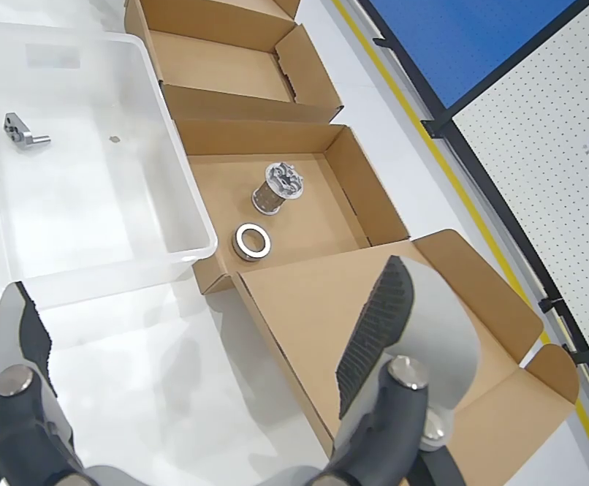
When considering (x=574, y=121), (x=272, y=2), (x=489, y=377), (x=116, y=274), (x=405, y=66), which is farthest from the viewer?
(x=405, y=66)

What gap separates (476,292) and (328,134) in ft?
1.072

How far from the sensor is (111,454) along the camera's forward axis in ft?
0.911

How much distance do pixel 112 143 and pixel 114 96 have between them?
7.8 cm

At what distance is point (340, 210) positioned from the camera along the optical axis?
59.9cm

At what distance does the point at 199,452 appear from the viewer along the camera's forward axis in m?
0.318

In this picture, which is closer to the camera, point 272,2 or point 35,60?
point 35,60

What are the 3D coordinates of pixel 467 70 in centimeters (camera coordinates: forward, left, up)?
(217.7, -98.3, 98.4)

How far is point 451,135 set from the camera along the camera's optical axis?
2.305 metres

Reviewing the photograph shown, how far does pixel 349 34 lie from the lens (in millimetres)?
2321

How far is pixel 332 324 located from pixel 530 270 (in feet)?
7.216

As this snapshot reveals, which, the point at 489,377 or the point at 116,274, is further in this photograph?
the point at 489,377

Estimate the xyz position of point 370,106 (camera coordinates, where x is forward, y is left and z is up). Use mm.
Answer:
(2029, -412, 744)

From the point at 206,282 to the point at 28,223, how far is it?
7.88 inches

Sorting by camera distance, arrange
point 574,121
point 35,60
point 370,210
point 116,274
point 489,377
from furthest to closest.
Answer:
point 574,121 → point 370,210 → point 489,377 → point 35,60 → point 116,274

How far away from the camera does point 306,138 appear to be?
60.0cm

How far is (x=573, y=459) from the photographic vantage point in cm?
154.9

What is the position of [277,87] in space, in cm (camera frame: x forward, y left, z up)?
(67.7, 3.4, 29.7)

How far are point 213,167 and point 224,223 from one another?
0.317 ft

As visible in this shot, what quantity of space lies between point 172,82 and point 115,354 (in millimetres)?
423

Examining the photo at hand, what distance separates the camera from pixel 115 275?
0.966 ft

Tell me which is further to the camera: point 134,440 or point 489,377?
point 489,377

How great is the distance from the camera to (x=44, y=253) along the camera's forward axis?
0.315 m
